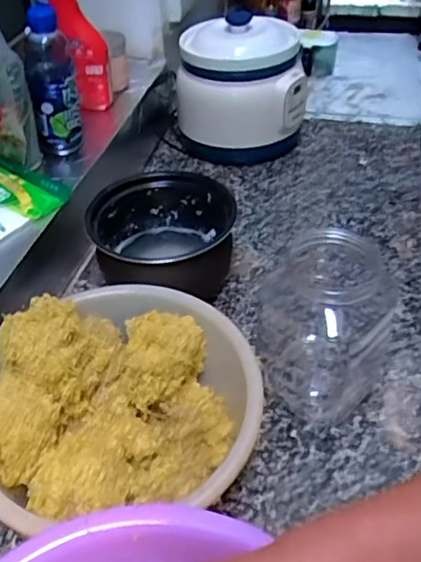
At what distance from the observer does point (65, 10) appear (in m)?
0.872

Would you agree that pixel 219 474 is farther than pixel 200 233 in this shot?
No

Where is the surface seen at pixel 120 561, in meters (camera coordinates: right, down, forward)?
(-0.073, 0.226, 0.464)

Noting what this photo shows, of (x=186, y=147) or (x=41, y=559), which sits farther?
(x=186, y=147)

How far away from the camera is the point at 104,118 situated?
3.105ft

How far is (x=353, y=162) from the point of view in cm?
104.0

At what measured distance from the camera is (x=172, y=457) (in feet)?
1.941

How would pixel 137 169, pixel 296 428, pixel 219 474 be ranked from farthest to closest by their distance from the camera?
pixel 137 169 → pixel 296 428 → pixel 219 474

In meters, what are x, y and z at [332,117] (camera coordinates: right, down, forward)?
(0.250, -0.338, 1.175)

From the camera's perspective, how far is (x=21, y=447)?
0.523 m

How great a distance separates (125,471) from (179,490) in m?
0.057

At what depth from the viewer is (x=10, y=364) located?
0.561m

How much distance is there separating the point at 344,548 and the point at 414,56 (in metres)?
1.384

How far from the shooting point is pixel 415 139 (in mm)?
1096

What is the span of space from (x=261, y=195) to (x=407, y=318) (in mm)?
338

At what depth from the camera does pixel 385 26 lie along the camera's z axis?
156.1 centimetres

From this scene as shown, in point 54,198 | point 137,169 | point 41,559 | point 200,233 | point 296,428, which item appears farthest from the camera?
point 137,169

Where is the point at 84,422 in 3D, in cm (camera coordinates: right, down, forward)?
(-13.3, 14.8, 59.5)

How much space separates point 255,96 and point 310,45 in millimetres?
464

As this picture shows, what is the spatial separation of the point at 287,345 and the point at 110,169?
0.487m

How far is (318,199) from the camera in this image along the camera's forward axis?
3.144 ft

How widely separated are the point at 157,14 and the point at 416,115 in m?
0.553

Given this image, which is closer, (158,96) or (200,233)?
(200,233)
